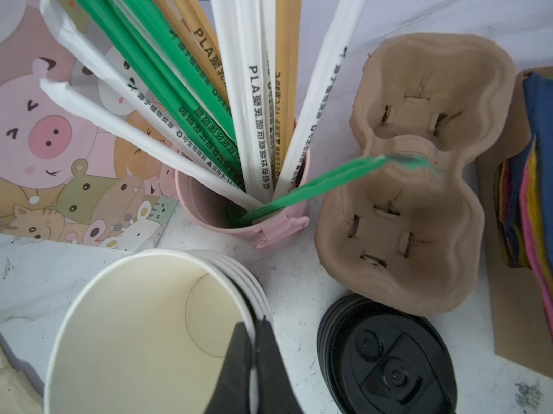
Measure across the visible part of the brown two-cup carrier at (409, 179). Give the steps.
Real size ~ 21.9 cm
Edge pixels: (386, 305), (438, 33)
Apparent size = sqrt((438 - 386)**2 + (305 - 33)**2) = 277 px
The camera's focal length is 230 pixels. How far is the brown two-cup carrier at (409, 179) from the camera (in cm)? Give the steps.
Distance = focal length * real size / apparent size = 230 * 21.9 / 277 = 18.2 cm
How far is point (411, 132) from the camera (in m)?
0.228
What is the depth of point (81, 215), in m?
0.182
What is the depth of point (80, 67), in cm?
14.2
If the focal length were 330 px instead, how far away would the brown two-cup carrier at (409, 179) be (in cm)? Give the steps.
Distance = focal length * real size / apparent size = 330 * 21.9 / 277 = 26.1 cm
